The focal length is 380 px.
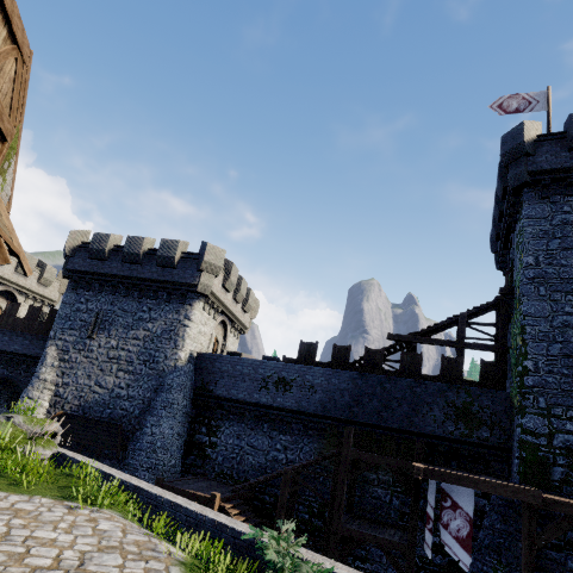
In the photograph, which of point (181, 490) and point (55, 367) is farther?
point (55, 367)

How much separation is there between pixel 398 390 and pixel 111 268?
19.5 metres

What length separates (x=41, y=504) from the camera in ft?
21.7

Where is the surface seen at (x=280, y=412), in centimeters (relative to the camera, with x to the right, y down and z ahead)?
(-37, 726, 2123)

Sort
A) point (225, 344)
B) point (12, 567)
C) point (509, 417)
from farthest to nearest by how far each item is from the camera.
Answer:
point (225, 344) → point (509, 417) → point (12, 567)

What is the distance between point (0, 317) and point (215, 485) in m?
22.5

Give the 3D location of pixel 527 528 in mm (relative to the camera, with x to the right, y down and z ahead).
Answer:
(7865, 7951, 12057)

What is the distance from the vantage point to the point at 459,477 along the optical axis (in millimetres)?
13224

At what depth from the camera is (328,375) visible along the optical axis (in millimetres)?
21093

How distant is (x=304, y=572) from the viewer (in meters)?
5.11

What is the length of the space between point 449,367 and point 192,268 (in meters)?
16.2

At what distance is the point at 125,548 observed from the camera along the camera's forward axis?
5.43 m

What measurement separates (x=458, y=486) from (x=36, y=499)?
13231 millimetres

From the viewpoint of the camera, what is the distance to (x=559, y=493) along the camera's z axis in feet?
46.7

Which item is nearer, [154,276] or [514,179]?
[514,179]

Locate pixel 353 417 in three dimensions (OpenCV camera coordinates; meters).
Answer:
(3.51, 7.02, 19.82)

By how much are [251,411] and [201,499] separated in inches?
269

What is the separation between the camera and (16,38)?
8187 mm

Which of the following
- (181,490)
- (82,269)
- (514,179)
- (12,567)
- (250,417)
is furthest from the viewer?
(82,269)

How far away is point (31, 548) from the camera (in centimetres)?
481

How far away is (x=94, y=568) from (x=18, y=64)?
9.90 m

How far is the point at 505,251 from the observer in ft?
83.2
